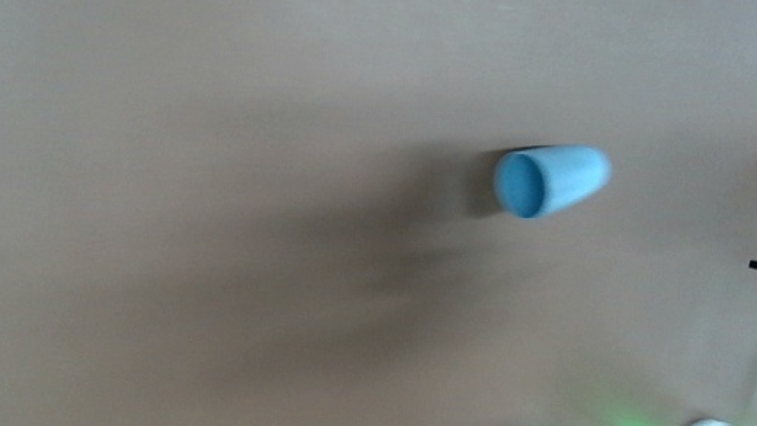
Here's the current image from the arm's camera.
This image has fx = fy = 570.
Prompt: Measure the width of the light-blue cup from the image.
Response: About 7.0 cm across.

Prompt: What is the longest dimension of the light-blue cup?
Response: 13.8 cm end to end.

